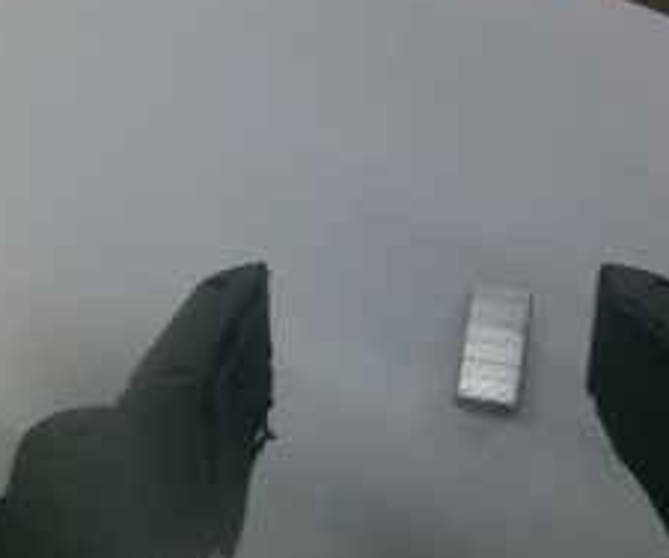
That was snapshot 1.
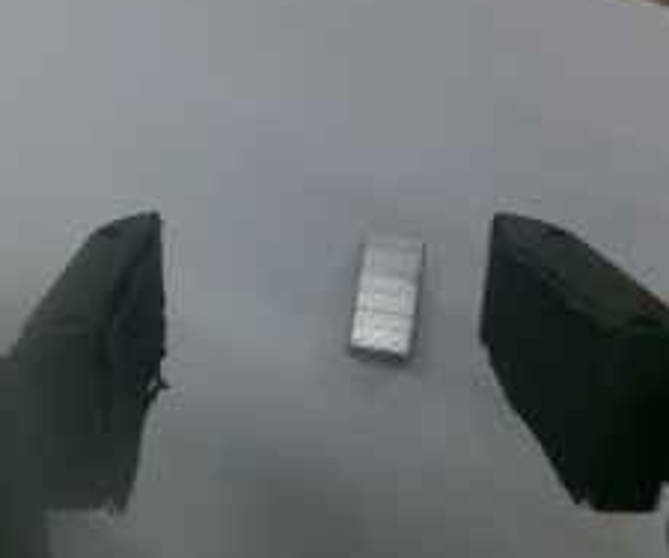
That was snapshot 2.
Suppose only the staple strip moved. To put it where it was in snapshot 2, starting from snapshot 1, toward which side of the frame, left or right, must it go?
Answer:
Left.
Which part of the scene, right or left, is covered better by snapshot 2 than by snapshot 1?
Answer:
Right.
